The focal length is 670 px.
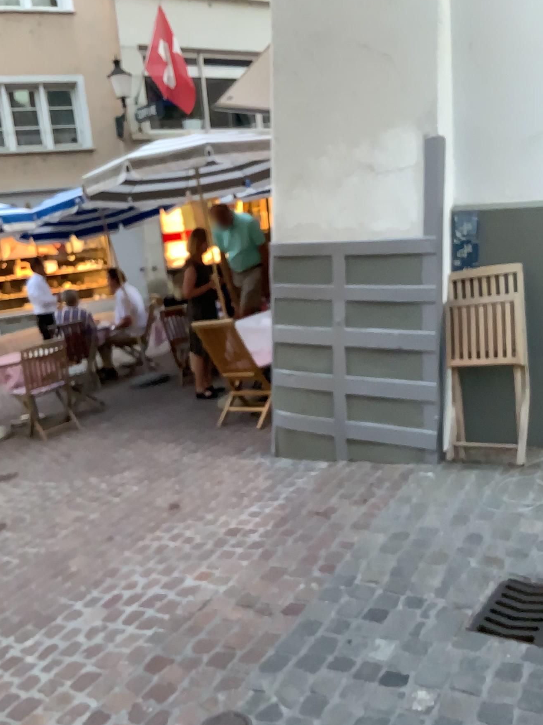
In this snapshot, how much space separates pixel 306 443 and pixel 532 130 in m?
2.22

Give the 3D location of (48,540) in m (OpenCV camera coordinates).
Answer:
(-1.27, 1.01, 3.82)

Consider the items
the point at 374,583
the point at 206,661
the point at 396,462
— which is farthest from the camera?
the point at 396,462

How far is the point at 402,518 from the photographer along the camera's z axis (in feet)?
10.3

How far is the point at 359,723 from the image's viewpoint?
1933 mm

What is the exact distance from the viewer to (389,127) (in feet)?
11.8

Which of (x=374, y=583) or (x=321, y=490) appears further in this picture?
(x=321, y=490)

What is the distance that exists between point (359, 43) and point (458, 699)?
318 centimetres

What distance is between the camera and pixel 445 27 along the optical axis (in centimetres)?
340

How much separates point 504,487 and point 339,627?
129cm

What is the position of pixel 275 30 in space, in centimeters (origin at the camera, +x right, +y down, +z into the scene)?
(2, -192, 389)

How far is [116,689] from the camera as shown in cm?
234

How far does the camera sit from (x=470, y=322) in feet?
11.7

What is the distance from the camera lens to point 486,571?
2.59 m

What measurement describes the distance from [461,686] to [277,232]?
2.84 m

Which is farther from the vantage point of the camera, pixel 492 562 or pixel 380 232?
pixel 380 232

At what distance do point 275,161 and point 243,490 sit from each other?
6.52 ft

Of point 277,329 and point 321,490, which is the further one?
point 277,329

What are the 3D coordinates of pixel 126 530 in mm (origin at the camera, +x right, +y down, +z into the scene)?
(-806, 934, 3716)

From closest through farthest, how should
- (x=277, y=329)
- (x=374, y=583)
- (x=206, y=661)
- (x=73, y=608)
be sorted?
(x=206, y=661)
(x=374, y=583)
(x=73, y=608)
(x=277, y=329)

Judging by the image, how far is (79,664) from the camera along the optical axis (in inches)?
100

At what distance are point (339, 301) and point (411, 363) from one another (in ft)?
1.84

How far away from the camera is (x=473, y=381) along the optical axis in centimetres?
382
